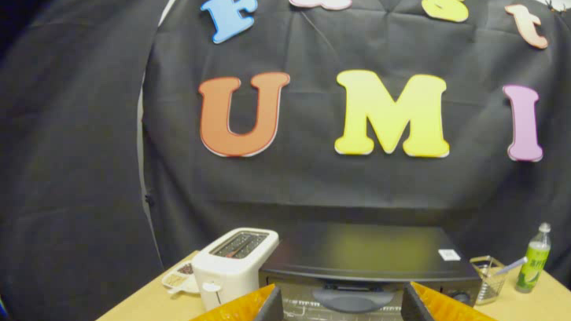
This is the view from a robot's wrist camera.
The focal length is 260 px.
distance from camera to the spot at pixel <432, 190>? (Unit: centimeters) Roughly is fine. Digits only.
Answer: 63
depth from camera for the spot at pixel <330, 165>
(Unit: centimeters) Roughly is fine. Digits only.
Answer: 72
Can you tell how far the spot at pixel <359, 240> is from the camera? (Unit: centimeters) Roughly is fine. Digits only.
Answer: 40
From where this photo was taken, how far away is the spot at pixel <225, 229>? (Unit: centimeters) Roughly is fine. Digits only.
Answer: 78
